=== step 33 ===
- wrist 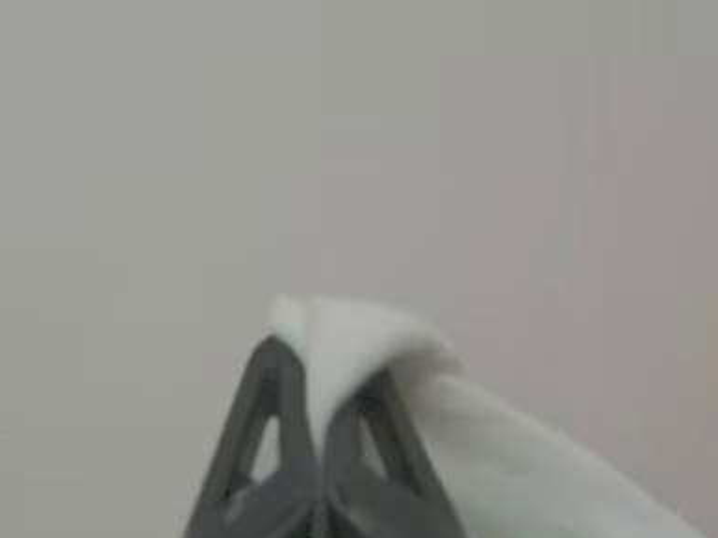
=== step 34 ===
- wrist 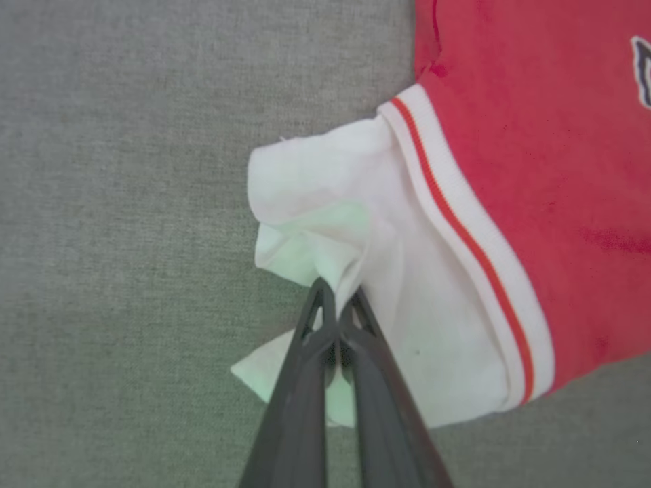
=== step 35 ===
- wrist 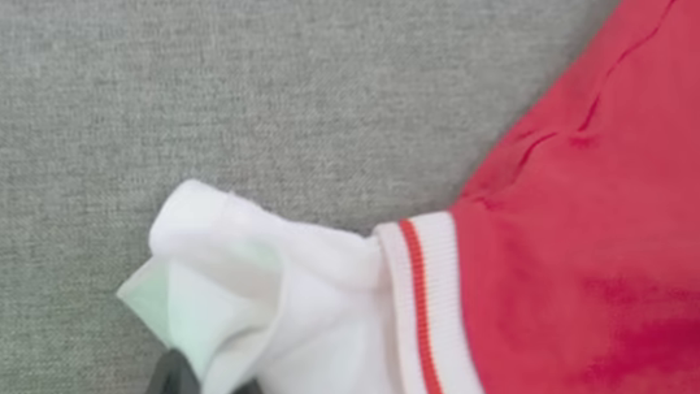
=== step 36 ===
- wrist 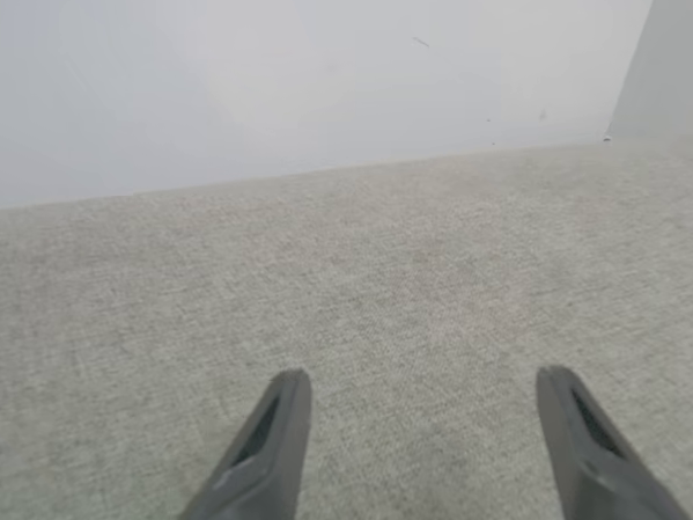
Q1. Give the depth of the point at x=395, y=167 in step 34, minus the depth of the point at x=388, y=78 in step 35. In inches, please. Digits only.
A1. -2.3

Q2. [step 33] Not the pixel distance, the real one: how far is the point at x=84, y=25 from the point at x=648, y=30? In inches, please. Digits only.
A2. 7.1

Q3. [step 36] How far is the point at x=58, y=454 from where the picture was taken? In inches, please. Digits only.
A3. 4.9

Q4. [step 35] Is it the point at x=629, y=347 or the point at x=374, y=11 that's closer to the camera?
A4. point at x=629, y=347

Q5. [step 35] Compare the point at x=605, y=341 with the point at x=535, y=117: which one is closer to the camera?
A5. point at x=605, y=341

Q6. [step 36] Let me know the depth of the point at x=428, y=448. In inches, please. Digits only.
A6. 4.7

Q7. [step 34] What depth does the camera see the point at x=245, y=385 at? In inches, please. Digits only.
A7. 4.8

